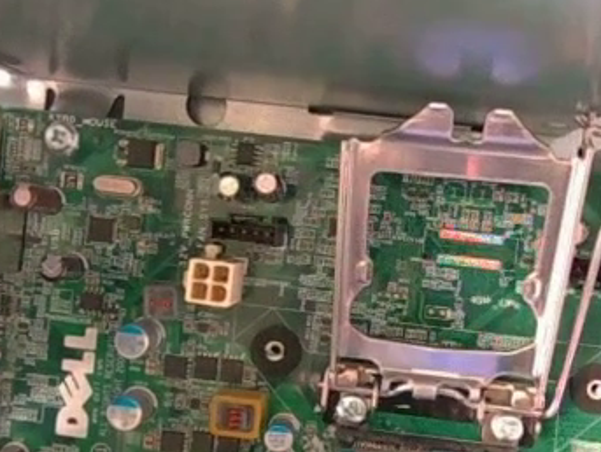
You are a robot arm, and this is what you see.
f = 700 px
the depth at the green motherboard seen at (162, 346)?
about 16.6cm

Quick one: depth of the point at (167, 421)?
about 16.6cm

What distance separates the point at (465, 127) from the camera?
about 15.8cm

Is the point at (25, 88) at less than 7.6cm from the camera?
no

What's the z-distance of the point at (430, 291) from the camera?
about 15.8cm

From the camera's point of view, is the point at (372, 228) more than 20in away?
no

